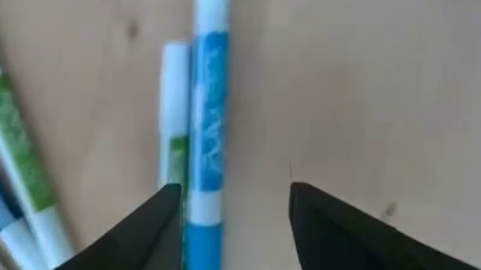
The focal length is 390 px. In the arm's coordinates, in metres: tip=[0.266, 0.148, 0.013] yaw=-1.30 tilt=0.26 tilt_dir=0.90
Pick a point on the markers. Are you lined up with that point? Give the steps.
Markers: at (205, 125)
Going straight down, the gripper lands at: (234, 183)
Error right in the image ≈ -0.008 m
Error up in the image ≈ 0.019 m
Image right, in the arm's axes = (cos(yaw), sin(yaw)) = (cos(-1.30), sin(-1.30)) = (0.267, -0.964)
Image up, in the arm's axes = (-sin(yaw), cos(yaw)) = (0.964, 0.267)
Move = error right * image right + error up * image up = -0.008 * (0.267, -0.964) + 0.019 * (0.964, 0.267) = (0.016, 0.013) m
Goal = tip + move = (0.266, 0.148) + (0.016, 0.013) = (0.282, 0.161) m
Length of the move = sqrt(0.016^2 + 0.013^2) = 0.021 m
Lined up (within 0.02 m)? 0.021 >= 0.02, so no
